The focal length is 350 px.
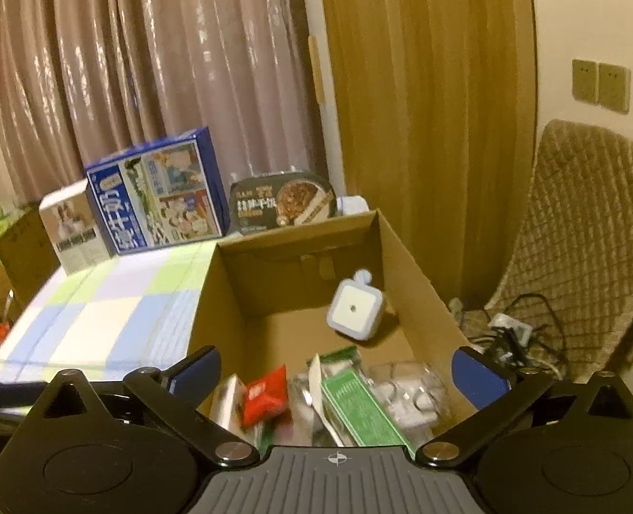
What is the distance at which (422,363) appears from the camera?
329 mm

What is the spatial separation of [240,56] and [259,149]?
0.45 metres

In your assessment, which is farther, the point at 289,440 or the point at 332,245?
the point at 332,245

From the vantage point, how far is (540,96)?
67.2 cm

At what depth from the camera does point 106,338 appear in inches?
20.09

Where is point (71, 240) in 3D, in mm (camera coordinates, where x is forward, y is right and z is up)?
(682, -573, 40)

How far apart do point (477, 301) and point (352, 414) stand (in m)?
0.89

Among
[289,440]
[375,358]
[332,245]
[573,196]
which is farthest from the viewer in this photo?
[573,196]

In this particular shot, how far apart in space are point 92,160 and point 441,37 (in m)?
1.64

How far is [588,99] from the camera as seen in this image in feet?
1.67

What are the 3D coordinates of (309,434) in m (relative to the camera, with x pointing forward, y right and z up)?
(0.260, -0.007, -0.143)

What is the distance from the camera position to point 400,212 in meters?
0.84

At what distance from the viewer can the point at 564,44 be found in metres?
0.52

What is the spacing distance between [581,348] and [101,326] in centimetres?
90.1

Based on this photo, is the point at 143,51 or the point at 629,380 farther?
the point at 143,51

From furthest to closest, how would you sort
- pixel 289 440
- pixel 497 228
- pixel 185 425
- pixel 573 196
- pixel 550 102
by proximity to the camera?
pixel 497 228
pixel 550 102
pixel 573 196
pixel 289 440
pixel 185 425

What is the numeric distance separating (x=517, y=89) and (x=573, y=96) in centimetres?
15.4

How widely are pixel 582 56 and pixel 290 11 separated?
116.2cm

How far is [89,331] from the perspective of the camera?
531 mm

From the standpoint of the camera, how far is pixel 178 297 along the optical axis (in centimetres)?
57.8

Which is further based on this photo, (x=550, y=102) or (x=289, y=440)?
(x=550, y=102)

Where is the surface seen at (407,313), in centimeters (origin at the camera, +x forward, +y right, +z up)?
(39.3, 10.4, -6.4)

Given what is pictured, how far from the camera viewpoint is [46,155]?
146.4cm
